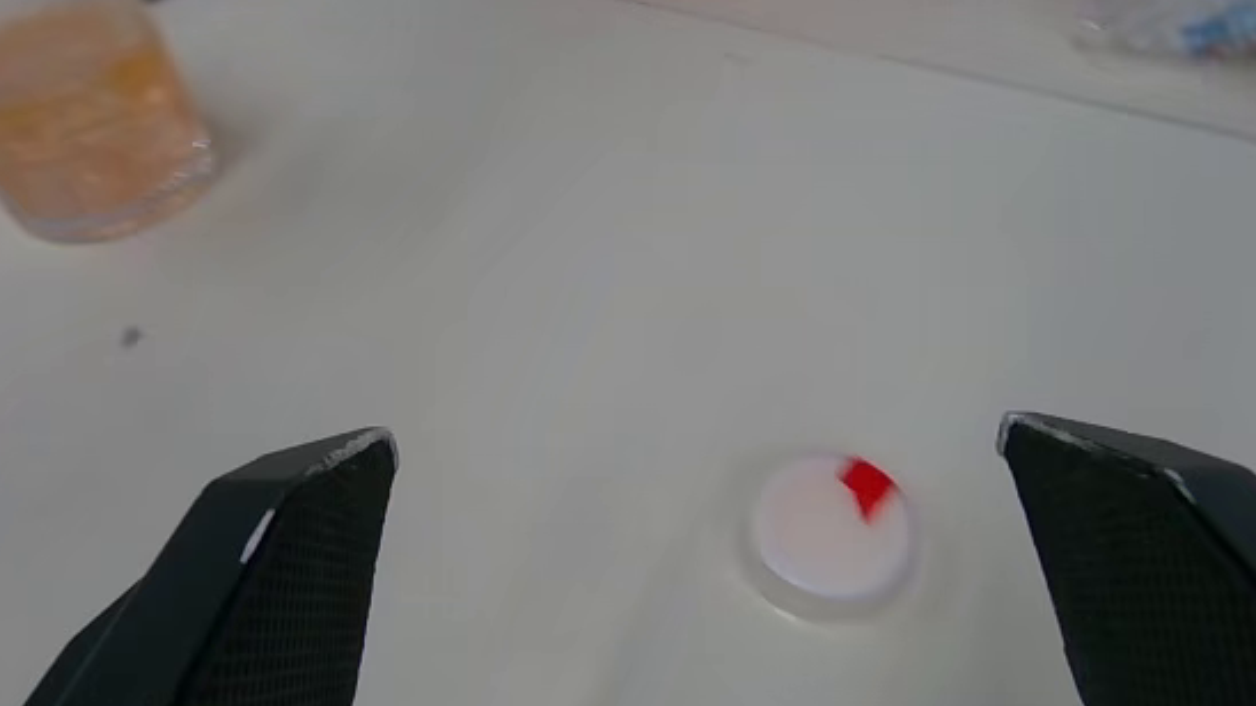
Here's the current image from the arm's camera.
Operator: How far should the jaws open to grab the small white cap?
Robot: I'd say 34 millimeters.
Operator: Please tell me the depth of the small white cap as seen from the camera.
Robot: Estimated at 191 millimeters.
